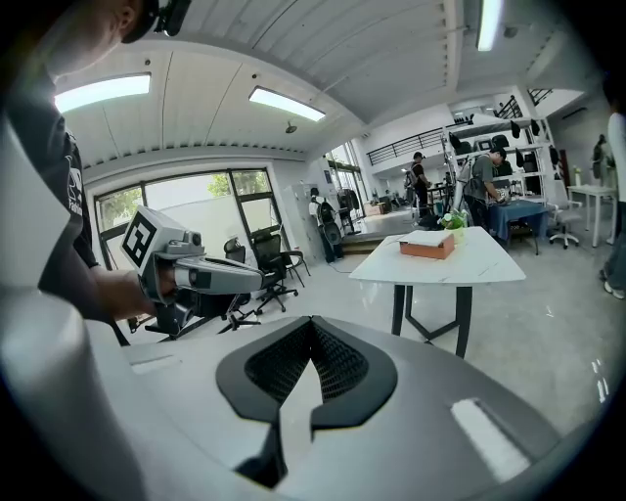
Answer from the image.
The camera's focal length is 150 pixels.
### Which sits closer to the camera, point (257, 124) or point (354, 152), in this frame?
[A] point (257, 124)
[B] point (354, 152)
[A] point (257, 124)

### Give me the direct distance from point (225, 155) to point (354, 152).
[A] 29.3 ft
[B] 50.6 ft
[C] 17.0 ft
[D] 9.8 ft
[C] 17.0 ft

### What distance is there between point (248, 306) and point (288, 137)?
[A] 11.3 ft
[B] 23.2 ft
[A] 11.3 ft

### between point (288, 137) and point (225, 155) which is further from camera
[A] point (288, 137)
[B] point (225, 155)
[A] point (288, 137)

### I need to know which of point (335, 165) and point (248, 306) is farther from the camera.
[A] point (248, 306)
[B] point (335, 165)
[B] point (335, 165)

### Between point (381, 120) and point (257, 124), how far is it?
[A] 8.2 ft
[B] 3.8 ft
[A] 8.2 ft

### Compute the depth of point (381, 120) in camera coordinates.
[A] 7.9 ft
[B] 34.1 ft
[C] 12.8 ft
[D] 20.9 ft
[A] 7.9 ft

